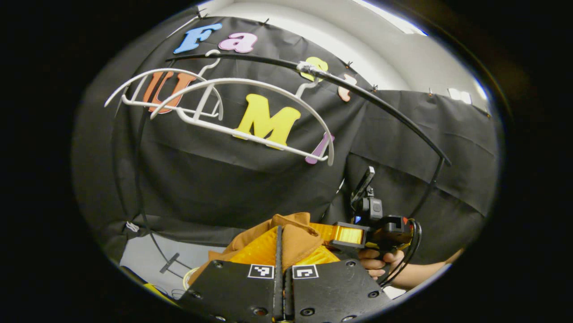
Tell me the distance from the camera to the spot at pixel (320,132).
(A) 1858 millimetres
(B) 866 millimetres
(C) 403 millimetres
(B)

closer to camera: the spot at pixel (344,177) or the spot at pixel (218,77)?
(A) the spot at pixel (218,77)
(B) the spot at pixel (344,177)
(A)

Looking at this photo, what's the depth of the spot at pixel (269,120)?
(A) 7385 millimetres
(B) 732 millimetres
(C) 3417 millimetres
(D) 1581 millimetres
(B)

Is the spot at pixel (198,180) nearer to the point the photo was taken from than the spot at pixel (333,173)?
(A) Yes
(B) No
(A)

